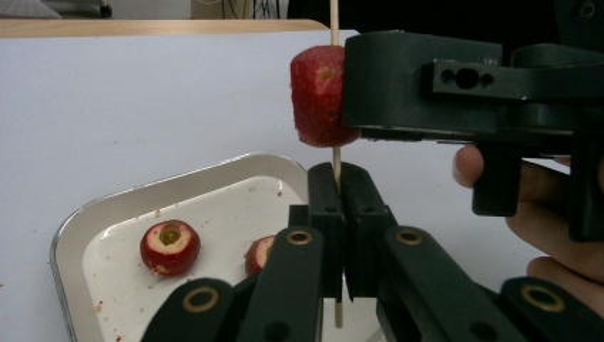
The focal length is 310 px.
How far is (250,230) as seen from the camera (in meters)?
0.197

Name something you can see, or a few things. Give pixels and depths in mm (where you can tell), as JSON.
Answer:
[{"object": "thin pale wooden skewer", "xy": [332, 22]}, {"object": "tray", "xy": [107, 214], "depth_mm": 173}]

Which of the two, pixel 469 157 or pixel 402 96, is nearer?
pixel 402 96

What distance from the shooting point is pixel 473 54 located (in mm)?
78

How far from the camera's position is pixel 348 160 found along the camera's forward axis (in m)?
0.280

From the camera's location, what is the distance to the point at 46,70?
266 millimetres

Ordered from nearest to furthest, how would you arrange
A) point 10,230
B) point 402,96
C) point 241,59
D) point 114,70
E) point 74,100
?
point 402,96 < point 10,230 < point 74,100 < point 114,70 < point 241,59

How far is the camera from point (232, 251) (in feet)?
0.600

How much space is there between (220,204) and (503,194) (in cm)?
15.9

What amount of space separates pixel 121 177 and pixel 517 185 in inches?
8.79

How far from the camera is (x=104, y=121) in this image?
0.239 m

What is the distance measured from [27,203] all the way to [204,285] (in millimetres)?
184

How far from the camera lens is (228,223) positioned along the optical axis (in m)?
0.197

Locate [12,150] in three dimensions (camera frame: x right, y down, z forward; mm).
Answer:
(-190, -14, 201)

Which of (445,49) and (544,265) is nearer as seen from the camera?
(445,49)

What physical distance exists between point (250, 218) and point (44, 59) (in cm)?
25.0

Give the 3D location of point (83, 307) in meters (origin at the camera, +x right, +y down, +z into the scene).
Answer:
(-0.101, 0.062, 0.141)

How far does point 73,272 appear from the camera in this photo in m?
0.149
